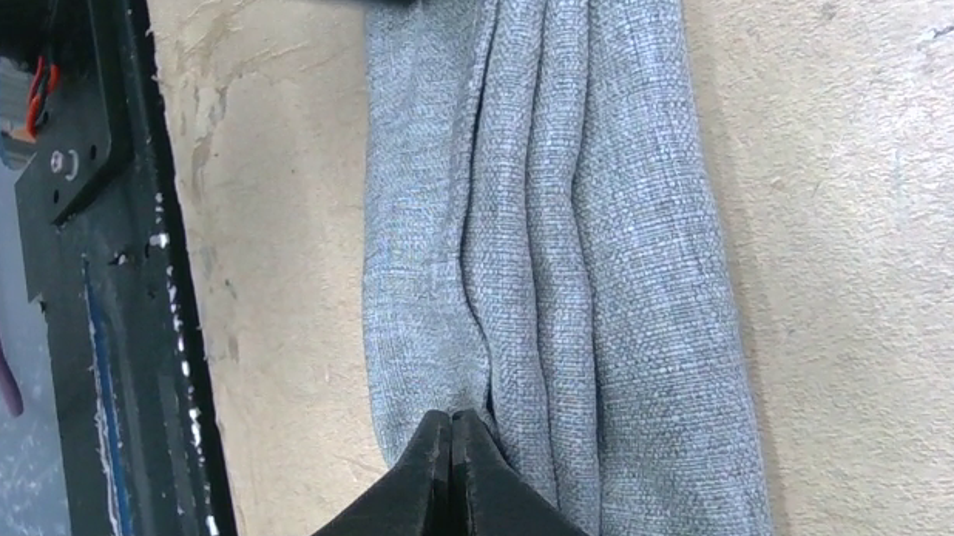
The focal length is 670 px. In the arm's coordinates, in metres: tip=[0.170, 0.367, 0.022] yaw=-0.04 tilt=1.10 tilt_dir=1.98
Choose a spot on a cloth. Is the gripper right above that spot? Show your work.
Cloth: at (553, 312)
Where the gripper would land: (484, 419)
Error right in the picture: about 0.027 m
Error up in the picture: about 0.022 m
Picture right, in the arm's axes = (cos(yaw), sin(yaw)) = (cos(-0.04), sin(-0.04)) = (0.999, -0.040)
Picture up, in the arm's axes = (-sin(yaw), cos(yaw)) = (0.040, 0.999)
Move = error right * picture right + error up * picture up = 0.027 * (0.999, -0.040) + 0.022 * (0.040, 0.999) = (0.028, 0.021) m
Target = tip + move = (0.170, 0.367) + (0.028, 0.021) = (0.198, 0.388) m
Length of the move = sqrt(0.028^2 + 0.021^2) = 0.035 m
Lined up (within 0.02 m)? 0.035 >= 0.02, so no
